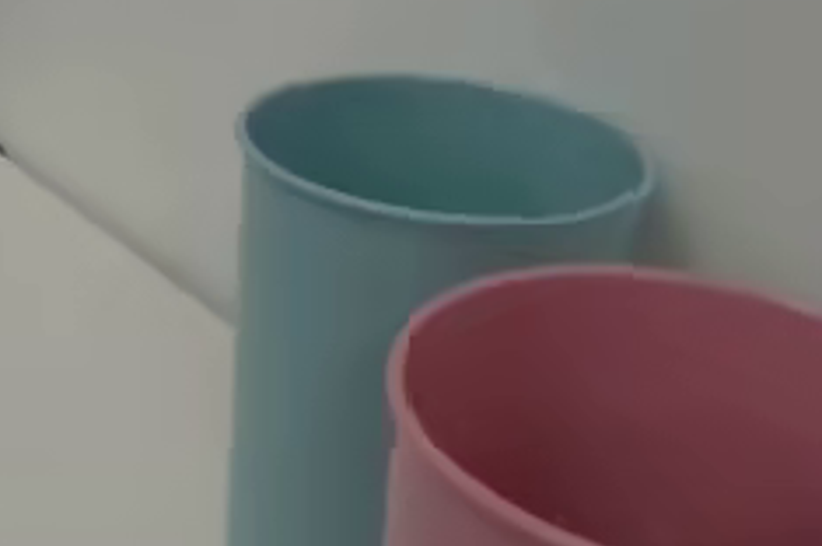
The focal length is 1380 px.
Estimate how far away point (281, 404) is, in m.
0.53
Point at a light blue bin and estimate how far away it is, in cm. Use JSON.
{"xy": [344, 211], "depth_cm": 47.6}
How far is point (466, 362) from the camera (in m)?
0.42
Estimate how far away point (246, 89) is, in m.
0.80
